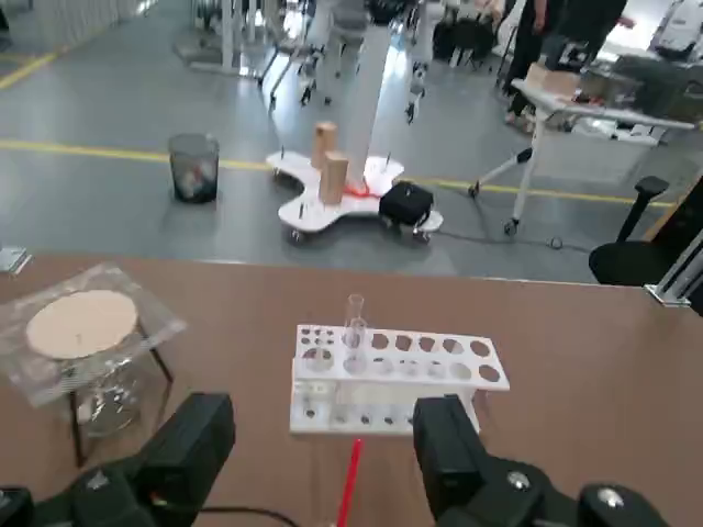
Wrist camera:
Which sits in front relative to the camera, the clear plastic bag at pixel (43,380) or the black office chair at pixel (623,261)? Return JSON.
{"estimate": "clear plastic bag"}

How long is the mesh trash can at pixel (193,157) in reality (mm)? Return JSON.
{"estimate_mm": 345}

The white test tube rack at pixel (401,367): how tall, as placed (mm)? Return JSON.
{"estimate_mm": 100}

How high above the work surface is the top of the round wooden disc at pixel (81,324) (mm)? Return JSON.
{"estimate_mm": 130}

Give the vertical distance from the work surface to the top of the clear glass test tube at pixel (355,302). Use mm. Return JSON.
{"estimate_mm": 147}

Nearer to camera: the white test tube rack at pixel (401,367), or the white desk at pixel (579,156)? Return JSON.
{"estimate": "white test tube rack"}

